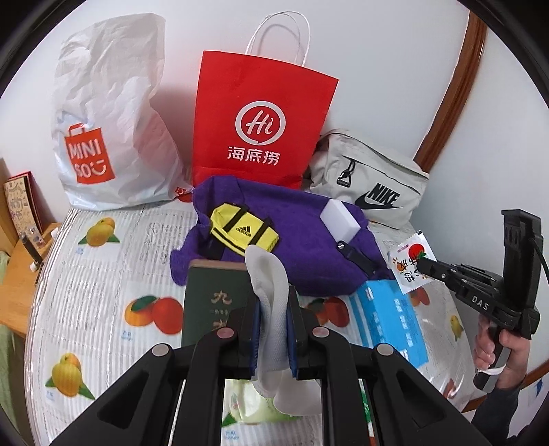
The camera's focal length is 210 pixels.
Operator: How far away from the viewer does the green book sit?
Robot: 8.1 in.
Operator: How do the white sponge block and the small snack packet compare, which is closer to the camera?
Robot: The small snack packet.
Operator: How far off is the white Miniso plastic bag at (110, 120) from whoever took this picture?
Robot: 7.1 in.
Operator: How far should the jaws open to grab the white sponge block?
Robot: 2.2 in.
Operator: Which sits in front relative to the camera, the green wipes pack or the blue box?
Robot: The green wipes pack.
